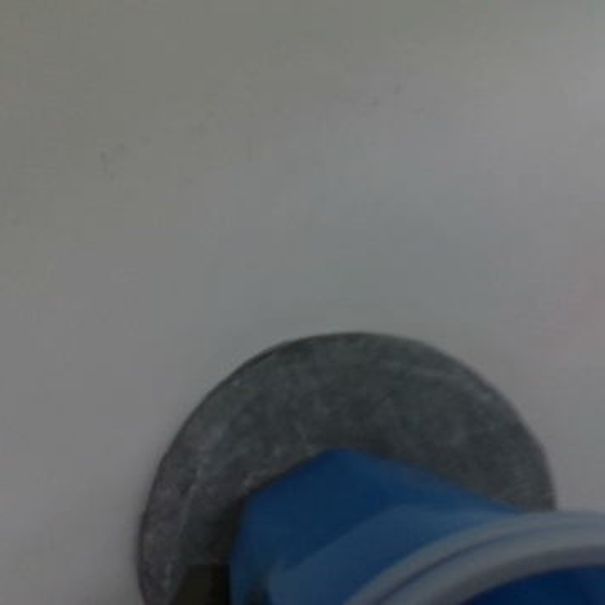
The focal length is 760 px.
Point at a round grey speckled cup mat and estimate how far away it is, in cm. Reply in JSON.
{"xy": [278, 404], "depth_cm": 16.8}
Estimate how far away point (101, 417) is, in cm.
15.9
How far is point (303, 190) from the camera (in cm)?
16.2
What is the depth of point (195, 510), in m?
0.17
